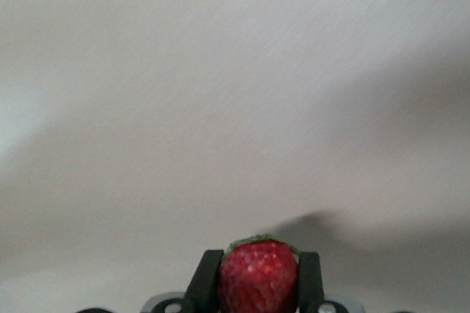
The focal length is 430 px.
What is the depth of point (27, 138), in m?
0.223
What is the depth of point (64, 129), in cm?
21.3
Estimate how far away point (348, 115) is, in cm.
16.1
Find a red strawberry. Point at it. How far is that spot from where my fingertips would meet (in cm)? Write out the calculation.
Where the fingertips would meet: pixel (263, 277), depth ≈ 16.4 cm
Red strawberry: pixel (258, 284), depth ≈ 12.7 cm
Ahead = object depth − fingertip depth = 12.7 − 16.4 = -3.7 cm
Right of the fingertips ≈ 0.1 cm
Down from the fingertips ≈ -1.1 cm
Straight-line distance = √(ahead² + right² + down²) = √((-3.7)² + 0.1² + (-1.1)²) = 3.9 cm
